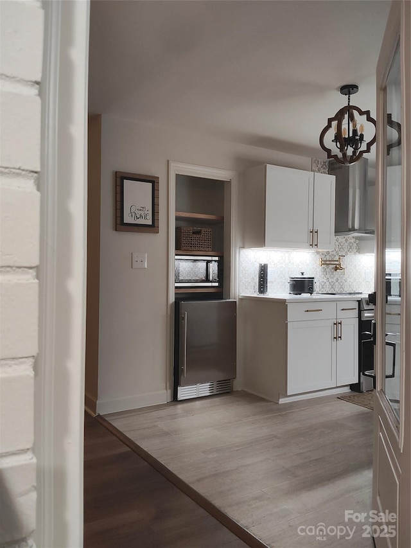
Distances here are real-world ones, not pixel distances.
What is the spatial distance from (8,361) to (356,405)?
4103 millimetres

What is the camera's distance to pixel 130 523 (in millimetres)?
2119

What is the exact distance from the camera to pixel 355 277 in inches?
221

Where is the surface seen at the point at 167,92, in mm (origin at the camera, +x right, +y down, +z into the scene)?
(-281, -1333, 3305)

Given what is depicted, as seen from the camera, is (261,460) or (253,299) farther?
(253,299)

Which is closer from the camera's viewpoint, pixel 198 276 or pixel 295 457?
pixel 295 457

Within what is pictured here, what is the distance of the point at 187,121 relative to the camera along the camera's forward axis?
12.8ft

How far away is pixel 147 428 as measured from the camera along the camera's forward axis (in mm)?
3406

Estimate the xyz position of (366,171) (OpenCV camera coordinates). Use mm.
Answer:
(1882, -1202, 5254)

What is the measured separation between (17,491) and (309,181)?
4.57 meters

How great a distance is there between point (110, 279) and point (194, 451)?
1.58 metres

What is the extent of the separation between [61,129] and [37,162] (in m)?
0.05

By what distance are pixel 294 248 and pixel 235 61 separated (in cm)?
224

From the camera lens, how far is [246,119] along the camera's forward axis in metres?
3.86

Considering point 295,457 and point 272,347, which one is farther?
point 272,347

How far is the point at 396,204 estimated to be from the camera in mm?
1516

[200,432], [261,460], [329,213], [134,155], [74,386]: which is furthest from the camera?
[329,213]

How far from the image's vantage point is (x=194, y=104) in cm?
353

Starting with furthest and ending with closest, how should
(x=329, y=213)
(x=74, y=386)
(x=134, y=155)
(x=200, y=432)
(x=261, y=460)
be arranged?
1. (x=329, y=213)
2. (x=134, y=155)
3. (x=200, y=432)
4. (x=261, y=460)
5. (x=74, y=386)

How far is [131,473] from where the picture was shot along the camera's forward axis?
265 cm

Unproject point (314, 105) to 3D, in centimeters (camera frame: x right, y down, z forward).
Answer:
(86, -133, 353)

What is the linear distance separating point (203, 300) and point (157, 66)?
207 centimetres

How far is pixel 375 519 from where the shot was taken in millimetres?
1902
